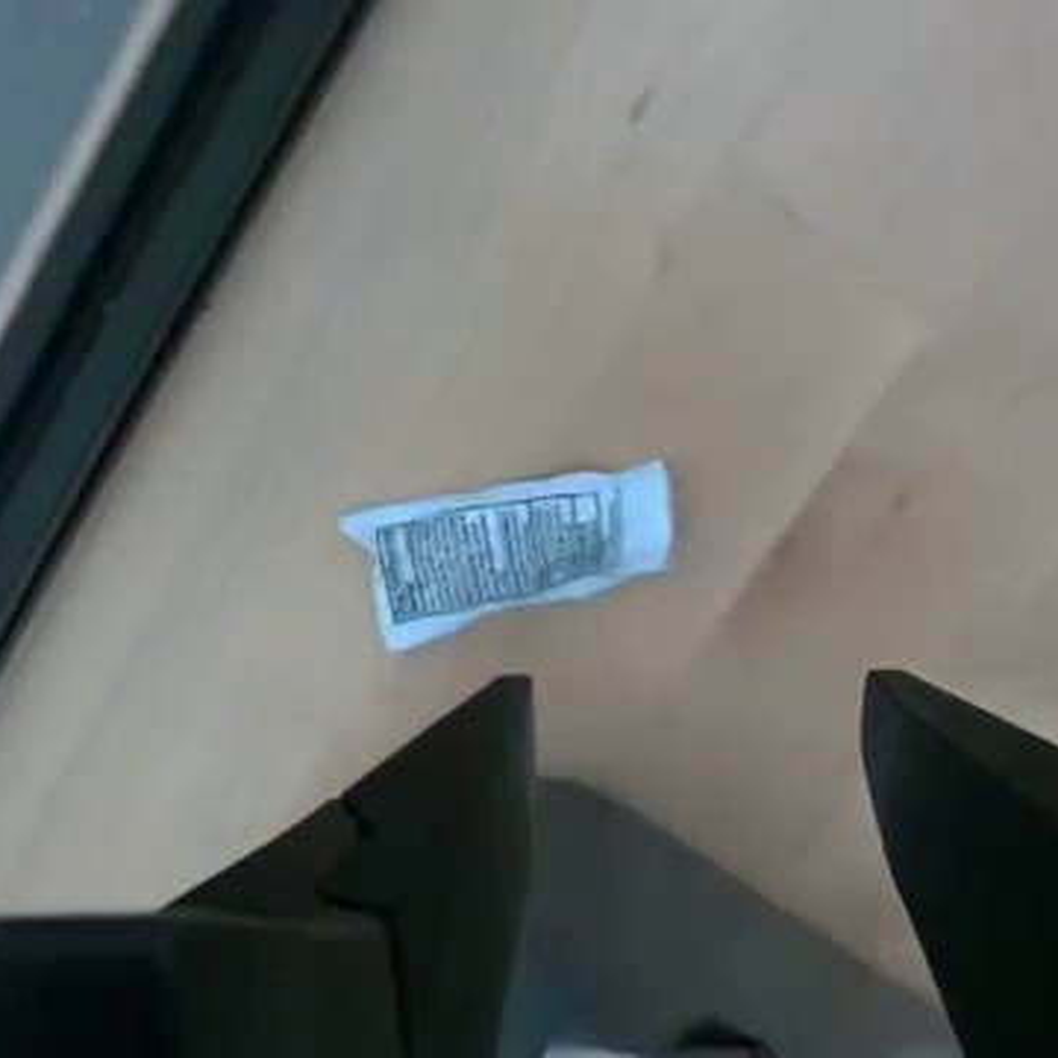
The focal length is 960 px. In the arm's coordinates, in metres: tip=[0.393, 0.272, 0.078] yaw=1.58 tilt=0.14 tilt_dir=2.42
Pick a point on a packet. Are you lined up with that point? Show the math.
Packet: at (512, 551)
Where the gripper would land: (626, 548)
Gap right in the image ≈ -0.021 m
Gap up in the image ≈ -0.001 m
Image right, in the arm's axes = (cos(yaw), sin(yaw)) = (cos(1.58), sin(1.58)) = (-0.009, 1.000)
Image up, in the arm's axes = (-sin(yaw), cos(yaw)) = (-1.000, -0.009)
Move = gap right * image right + gap up * image up = -0.021 * (-0.009, 1.000) + (-0.001) * (-1.000, -0.009) = (0.001, -0.021) m
Target = tip + move = (0.393, 0.272) + (0.001, -0.021) = (0.394, 0.251) m
Distance to move = sqrt(0.001^2 + (-0.021)^2) = 0.021 m
Lined up (within 0.02 m)? 0.021 >= 0.02, so no
